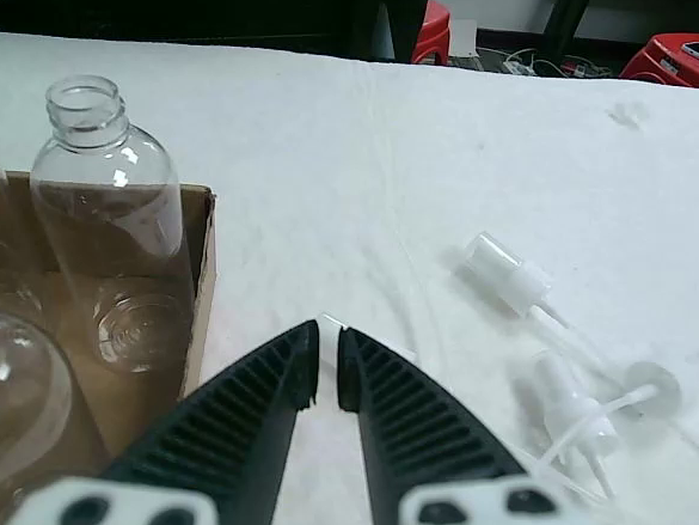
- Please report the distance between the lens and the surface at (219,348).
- Approx. 0.224 m.
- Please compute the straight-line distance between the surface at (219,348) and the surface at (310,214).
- Approx. 0.093 m.
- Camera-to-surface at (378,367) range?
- Approx. 0.119 m.
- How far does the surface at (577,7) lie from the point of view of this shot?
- Approx. 1.707 m.
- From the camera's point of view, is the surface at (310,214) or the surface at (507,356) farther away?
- The surface at (310,214).
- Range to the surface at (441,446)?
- Approx. 0.092 m.
